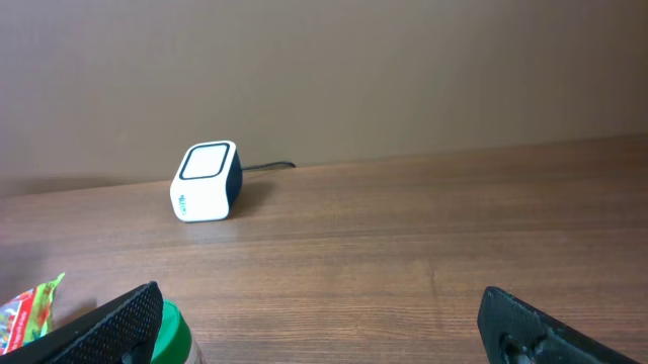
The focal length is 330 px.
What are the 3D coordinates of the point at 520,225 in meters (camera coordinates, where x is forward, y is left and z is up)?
(0.396, -0.242, -0.055)

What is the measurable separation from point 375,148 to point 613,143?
0.402 m

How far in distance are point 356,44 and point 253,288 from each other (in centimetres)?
40.7

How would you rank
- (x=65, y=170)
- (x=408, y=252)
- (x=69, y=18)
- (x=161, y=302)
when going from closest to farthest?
1. (x=161, y=302)
2. (x=408, y=252)
3. (x=69, y=18)
4. (x=65, y=170)

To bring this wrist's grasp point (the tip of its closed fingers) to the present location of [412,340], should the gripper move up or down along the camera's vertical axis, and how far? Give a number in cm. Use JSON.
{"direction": "down", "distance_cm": 10.2}

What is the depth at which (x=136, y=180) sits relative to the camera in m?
0.695

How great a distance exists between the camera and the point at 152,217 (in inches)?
21.49

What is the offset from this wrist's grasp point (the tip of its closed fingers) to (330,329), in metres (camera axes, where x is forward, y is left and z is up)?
(0.208, -0.009, -0.102)

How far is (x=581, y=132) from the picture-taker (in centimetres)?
57.4

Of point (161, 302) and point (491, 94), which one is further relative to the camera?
point (491, 94)

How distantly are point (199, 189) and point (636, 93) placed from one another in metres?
0.720

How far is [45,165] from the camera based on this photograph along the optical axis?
69.4cm

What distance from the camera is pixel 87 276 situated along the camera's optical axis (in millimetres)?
425

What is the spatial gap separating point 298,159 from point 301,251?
0.267 m

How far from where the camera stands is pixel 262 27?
1.759 ft

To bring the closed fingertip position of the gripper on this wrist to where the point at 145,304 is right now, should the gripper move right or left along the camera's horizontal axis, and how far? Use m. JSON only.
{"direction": "left", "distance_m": 0.046}

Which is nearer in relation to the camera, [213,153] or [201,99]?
[213,153]

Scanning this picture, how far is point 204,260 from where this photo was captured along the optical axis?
0.421 metres

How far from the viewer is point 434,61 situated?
539mm

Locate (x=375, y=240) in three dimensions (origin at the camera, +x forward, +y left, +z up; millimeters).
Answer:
(411, -67, -74)

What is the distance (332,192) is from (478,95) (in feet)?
0.989

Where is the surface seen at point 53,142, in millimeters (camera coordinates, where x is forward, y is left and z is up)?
(666, 549, 79)

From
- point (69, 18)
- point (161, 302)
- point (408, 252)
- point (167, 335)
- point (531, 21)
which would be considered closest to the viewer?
point (161, 302)

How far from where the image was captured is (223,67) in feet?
1.872

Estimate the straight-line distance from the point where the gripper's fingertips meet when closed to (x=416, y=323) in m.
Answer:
0.238

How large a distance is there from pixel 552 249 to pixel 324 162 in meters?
0.394

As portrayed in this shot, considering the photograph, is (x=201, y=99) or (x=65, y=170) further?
(x=65, y=170)
